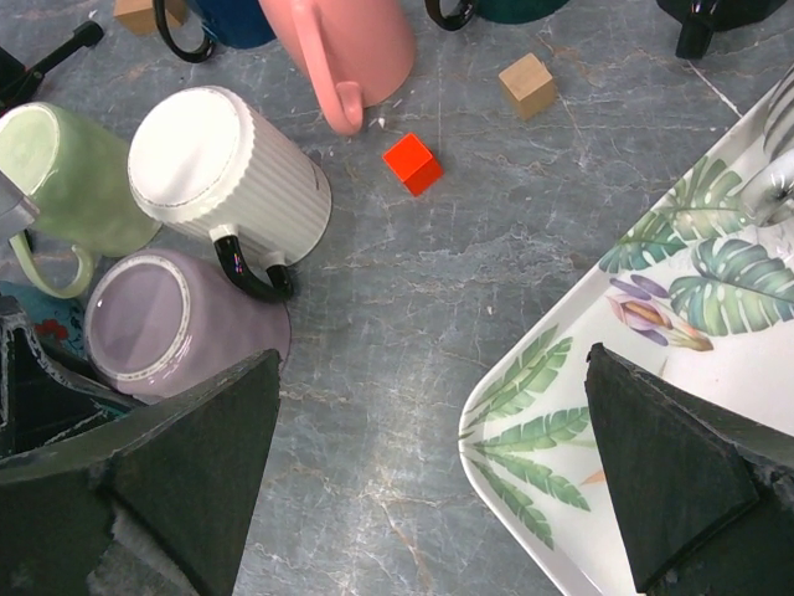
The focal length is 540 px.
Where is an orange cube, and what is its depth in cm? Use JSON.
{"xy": [408, 158], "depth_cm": 33.8}
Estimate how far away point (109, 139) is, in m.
0.37
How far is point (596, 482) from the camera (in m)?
0.29
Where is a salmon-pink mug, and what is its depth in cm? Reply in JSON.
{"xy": [346, 37], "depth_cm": 32.7}
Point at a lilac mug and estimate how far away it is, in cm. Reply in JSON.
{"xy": [175, 325], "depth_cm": 28.4}
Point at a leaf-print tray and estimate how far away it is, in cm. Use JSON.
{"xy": [643, 311], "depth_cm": 29.8}
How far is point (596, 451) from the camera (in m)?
0.29
